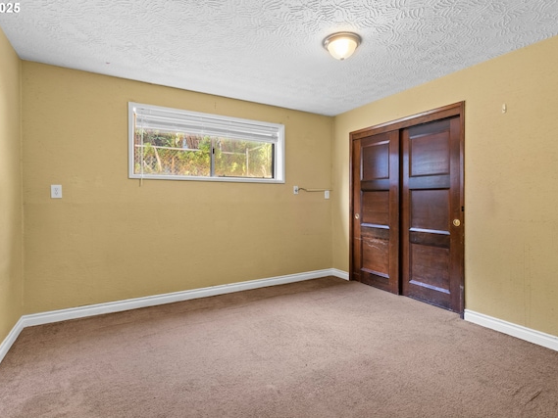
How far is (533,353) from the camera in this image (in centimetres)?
225

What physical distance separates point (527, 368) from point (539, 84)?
6.96 feet

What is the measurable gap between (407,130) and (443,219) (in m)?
1.10

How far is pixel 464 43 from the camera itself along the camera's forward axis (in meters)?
2.45

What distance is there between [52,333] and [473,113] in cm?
422

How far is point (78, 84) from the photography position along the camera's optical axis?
3.06m

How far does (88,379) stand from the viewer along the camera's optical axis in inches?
80.0

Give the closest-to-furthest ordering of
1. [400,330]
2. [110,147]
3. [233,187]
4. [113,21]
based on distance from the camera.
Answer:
[113,21], [400,330], [110,147], [233,187]

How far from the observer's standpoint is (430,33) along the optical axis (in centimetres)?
231

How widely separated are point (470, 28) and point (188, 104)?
278 centimetres

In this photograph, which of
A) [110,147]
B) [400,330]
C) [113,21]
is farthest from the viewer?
[110,147]

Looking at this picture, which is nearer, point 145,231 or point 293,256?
point 145,231

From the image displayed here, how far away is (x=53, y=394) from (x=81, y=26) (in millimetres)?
2452

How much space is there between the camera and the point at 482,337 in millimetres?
2536

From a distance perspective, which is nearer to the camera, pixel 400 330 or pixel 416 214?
pixel 400 330

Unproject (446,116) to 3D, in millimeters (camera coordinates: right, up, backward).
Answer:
(1695, 940, -3099)

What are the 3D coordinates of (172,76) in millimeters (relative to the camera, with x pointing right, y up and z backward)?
(-1076, 1337, -3195)

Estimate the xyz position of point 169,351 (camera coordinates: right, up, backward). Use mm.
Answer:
(-824, -1078, -2381)

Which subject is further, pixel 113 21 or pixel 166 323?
pixel 166 323

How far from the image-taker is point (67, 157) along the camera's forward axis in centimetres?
303

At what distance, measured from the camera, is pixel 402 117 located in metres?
3.56

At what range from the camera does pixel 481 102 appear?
2.79m

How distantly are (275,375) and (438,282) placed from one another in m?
2.11
